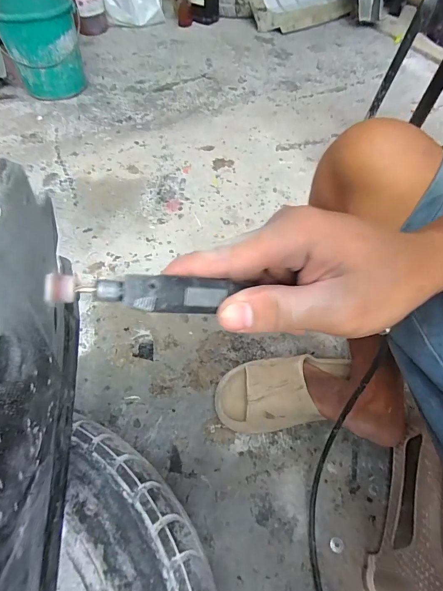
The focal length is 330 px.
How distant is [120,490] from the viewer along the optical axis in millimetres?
336

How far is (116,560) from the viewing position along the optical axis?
1.008ft

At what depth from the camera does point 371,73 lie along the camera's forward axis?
56.02 inches

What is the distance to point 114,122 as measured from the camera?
1190 mm

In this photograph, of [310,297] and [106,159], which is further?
[106,159]

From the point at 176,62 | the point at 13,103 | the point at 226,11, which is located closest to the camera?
the point at 13,103

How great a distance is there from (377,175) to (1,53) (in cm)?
156.6

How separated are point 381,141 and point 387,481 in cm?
52.7

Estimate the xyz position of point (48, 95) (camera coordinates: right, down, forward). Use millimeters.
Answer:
(-672, -773, 1257)

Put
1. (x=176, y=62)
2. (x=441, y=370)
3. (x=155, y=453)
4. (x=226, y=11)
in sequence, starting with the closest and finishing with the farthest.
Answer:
(x=441, y=370)
(x=155, y=453)
(x=176, y=62)
(x=226, y=11)

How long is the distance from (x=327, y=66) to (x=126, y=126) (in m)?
0.94

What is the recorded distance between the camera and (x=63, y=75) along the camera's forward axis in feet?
4.06

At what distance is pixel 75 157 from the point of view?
105.2 cm

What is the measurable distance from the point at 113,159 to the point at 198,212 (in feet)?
1.23

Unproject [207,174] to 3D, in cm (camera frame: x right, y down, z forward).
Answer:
(-4.3, -37.9, 102.4)

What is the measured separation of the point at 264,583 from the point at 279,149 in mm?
1105

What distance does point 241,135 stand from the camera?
3.785 feet

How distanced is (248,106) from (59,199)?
0.78 metres

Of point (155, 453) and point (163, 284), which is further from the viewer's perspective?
point (155, 453)

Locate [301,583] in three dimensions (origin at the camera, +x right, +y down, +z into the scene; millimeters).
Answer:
(114, 413, 470)

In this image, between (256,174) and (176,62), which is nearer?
(256,174)

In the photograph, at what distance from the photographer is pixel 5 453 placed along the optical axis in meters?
0.16

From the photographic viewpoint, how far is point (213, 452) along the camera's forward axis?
570 millimetres
